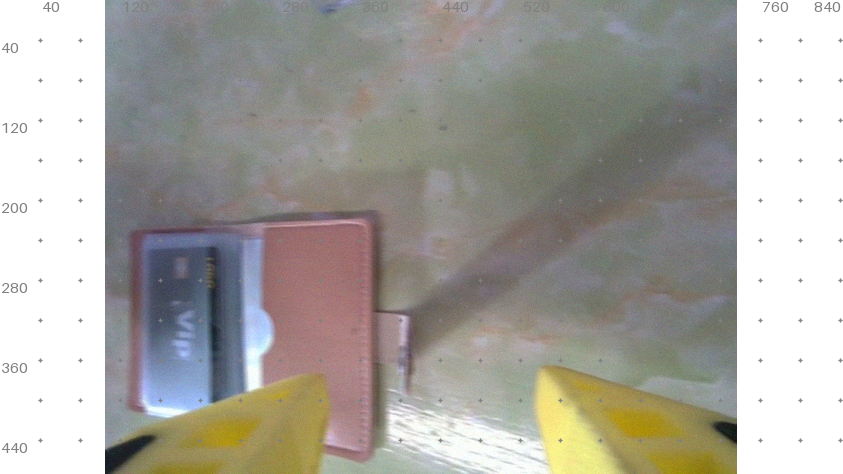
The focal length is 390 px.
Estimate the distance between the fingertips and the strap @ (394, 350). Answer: 7.6 centimeters.
